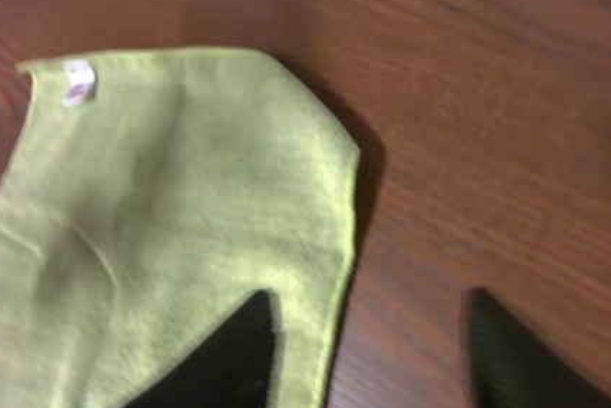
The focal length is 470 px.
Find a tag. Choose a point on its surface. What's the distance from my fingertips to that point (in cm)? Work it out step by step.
Where the fingertips would meet: pixel (363, 324), depth ~ 9.5 cm
Tag: pixel (80, 75), depth ~ 37.1 cm
Forward = object depth - fingertip depth = 37.1 - 9.5 = 27.6 cm
Right of the fingertips ~ -22.8 cm
Down from the fingertips ~ -9.8 cm
Distance = sqrt(forward**2 + right**2 + down**2) = sqrt(27.6**2 + (-22.8)**2 + (-9.8)**2) = 37.1 cm
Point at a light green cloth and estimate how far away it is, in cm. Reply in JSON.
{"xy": [173, 204], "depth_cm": 31.7}
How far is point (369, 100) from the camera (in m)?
0.299
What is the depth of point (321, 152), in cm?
28.4
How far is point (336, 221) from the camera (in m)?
0.273
